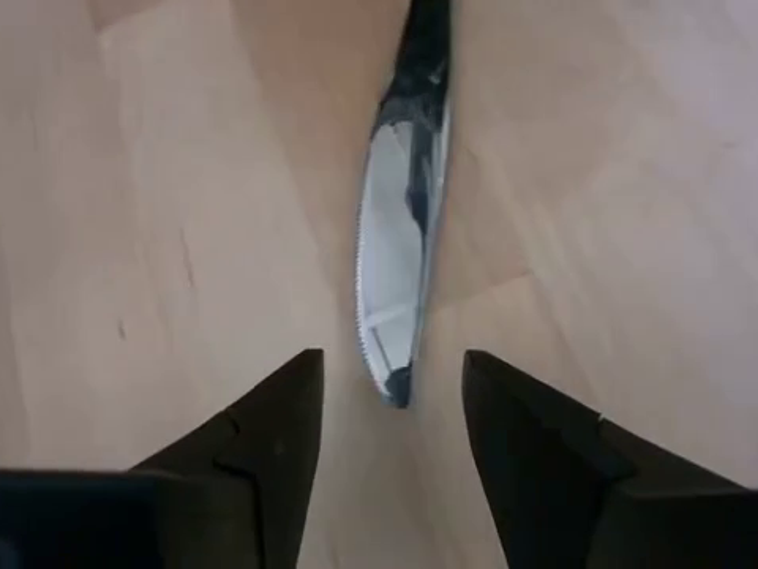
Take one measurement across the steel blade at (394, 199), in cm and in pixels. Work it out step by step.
Actual span ≈ 2.1 cm
Opposite edges: (362, 194), (441, 206)
Span in the image = √((441 − 362)² + (206 − 194)²) = 80 px
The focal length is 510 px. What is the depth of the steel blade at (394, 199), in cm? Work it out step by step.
Distance = focal length × actual span / span in the image = 510 × 2.1 / 80 = 13.4 cm
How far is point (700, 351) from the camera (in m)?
0.109
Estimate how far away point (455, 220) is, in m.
0.129
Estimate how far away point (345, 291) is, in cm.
13.1
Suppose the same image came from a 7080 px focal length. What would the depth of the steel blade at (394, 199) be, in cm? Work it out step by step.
Distance = focal length × actual span / span in the image = 7080 × 2.1 / 80 = 185.8 cm
